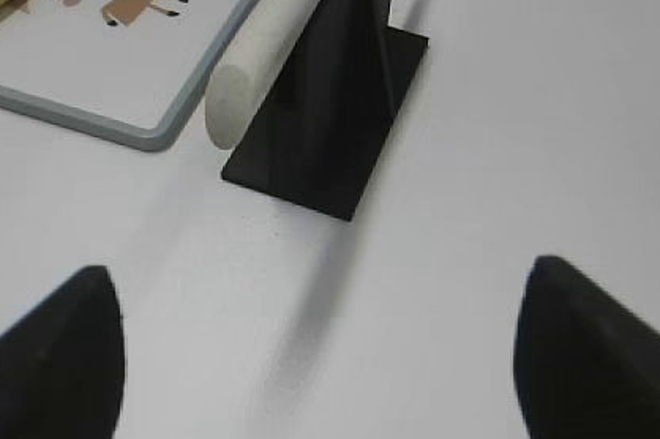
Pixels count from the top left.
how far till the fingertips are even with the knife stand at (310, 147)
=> ~27.5 centimeters
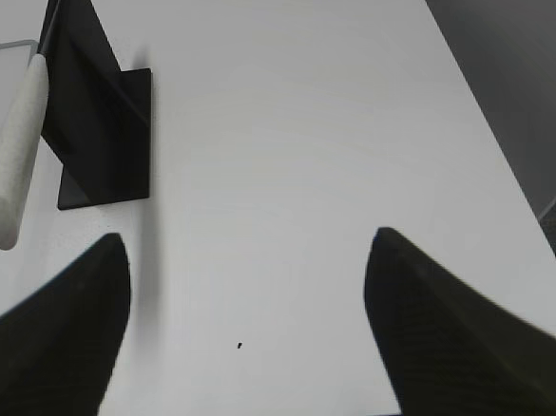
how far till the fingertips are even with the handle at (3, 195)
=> ~11.3 centimeters
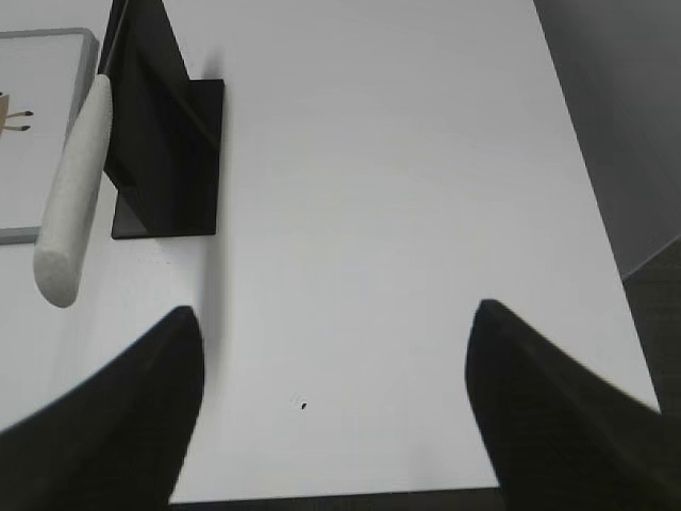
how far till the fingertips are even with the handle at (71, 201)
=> ~13.7 centimeters
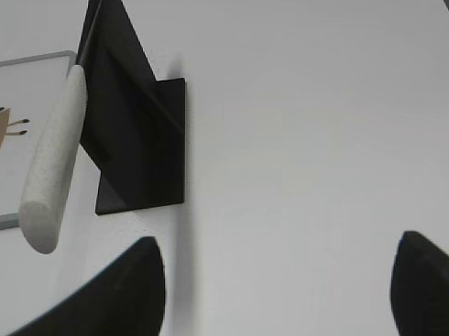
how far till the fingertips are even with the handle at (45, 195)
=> ~11.6 centimeters
